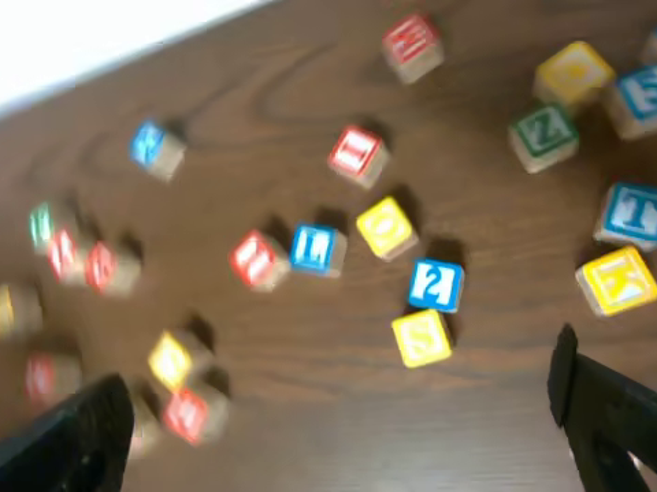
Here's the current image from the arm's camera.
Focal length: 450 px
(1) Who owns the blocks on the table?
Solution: Can't tell from the photo.
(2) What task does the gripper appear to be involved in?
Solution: It seems to be picking up or sorting small lettered and numbered blocks scattered on a table.
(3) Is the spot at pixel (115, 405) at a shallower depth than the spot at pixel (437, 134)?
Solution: Yes
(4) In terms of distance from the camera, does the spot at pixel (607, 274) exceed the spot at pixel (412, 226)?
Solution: No
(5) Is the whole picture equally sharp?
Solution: No, the blocks toward the left look blurrier than those near the middle.
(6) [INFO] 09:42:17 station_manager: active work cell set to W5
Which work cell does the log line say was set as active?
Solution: The log says the active work cell was set to W5.
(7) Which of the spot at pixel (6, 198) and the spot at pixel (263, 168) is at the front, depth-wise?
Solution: I'd say the spot at pixel (263, 168).
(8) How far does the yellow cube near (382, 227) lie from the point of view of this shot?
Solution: The camera is 30.1 cm from the yellow cube near (382, 227).
